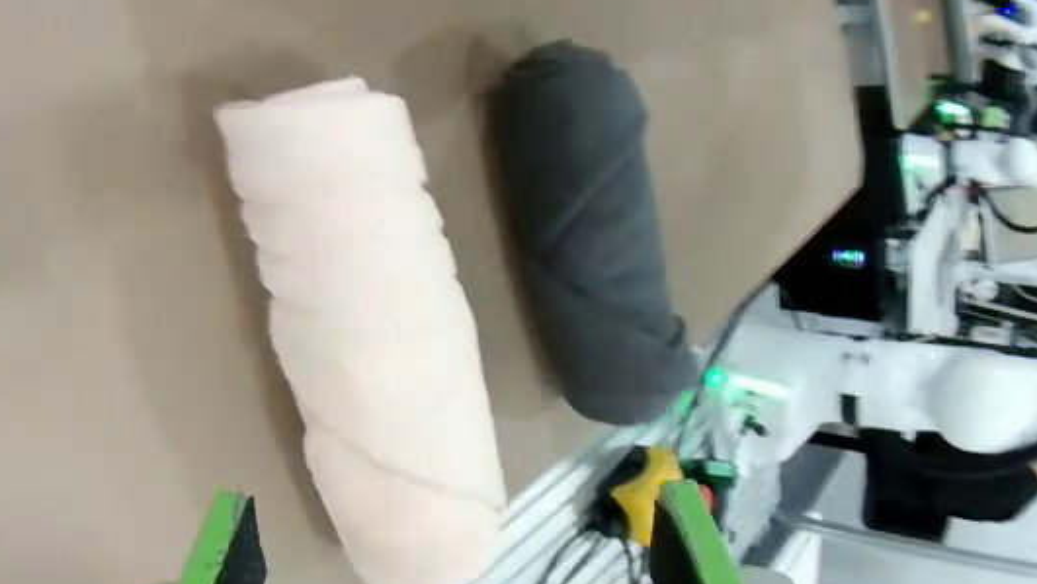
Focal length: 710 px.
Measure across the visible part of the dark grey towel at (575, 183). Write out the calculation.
Real size ≈ 21.0 cm
Edge pixels: (549, 43), (622, 424)
Apparent size = √((622 - 549)² + (424 - 43)²) = 388 px
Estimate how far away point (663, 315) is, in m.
0.372
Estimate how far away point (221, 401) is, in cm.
28.4
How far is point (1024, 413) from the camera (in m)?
0.563
